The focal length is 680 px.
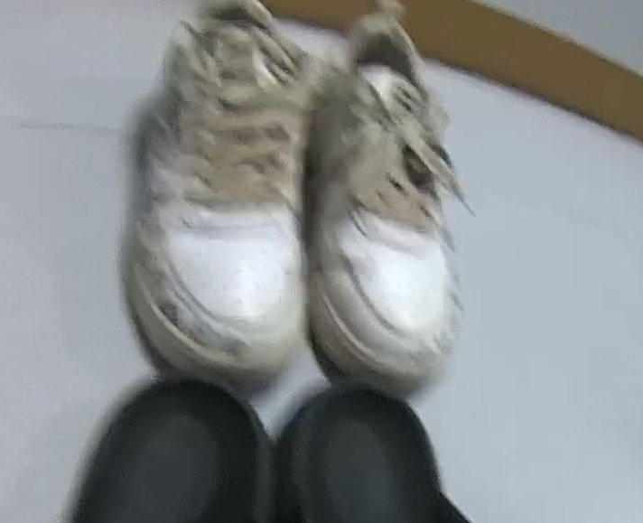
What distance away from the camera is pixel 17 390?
350 mm

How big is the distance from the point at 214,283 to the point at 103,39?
1.092 feet

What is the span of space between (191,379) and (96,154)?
8.68 inches

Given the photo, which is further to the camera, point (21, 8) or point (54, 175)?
point (21, 8)

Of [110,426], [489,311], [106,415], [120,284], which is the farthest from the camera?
[489,311]

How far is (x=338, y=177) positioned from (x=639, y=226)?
409 mm

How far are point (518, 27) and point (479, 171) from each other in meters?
0.192

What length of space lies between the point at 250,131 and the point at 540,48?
438 mm

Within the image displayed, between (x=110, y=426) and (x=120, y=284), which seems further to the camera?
(x=120, y=284)

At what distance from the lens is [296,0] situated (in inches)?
25.78

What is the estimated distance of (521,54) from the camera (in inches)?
27.89

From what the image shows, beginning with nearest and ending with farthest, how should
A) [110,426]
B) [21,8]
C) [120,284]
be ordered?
[110,426], [120,284], [21,8]

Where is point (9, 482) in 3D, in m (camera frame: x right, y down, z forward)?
(-0.169, 0.107, 0.316)

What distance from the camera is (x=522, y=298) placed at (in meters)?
0.531

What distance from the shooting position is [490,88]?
0.733m

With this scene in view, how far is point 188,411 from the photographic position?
1.118 feet

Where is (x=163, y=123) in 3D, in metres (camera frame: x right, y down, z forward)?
(-0.106, -0.096, 0.439)

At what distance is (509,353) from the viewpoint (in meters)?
0.488

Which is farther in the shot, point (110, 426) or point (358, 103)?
point (358, 103)

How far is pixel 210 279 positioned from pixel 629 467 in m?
0.343

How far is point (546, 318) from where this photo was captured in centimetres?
52.7

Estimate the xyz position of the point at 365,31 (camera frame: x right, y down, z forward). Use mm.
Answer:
(30, -183, 504)

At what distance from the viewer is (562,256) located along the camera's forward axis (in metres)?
0.588
